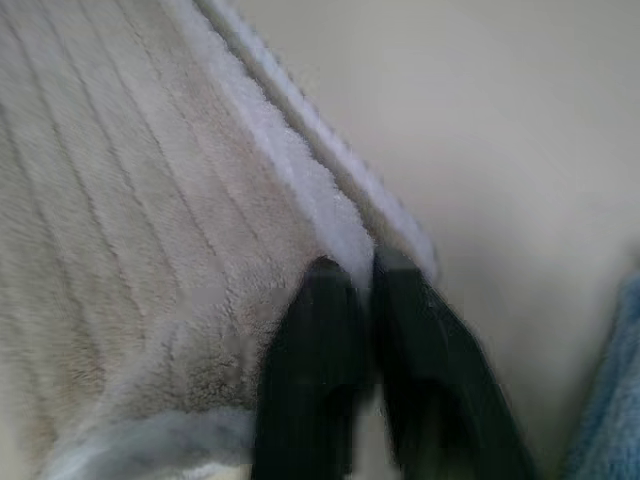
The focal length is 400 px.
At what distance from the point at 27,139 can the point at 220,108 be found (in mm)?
58

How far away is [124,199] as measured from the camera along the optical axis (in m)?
0.109

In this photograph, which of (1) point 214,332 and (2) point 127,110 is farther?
(2) point 127,110

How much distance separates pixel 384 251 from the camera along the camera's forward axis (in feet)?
0.267

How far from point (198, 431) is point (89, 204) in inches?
2.79

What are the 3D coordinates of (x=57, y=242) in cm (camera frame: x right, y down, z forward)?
(-6.8, 0.1, 10.3)

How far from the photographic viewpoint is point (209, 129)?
0.385 feet

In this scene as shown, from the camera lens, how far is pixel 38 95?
0.123 meters

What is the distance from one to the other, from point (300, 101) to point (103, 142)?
0.203 ft

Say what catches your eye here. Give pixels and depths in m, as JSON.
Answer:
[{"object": "white edging", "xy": [330, 214], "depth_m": 0.099}]

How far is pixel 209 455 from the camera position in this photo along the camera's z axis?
6.8 centimetres

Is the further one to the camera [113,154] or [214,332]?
[113,154]

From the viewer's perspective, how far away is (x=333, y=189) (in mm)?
104

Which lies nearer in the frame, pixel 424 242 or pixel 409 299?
pixel 409 299

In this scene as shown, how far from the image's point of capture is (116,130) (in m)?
0.119

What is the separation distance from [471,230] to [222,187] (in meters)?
0.084

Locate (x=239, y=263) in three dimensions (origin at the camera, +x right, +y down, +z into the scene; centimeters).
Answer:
(-1.9, 0.6, 9.8)

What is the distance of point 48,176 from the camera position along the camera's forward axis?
111 millimetres
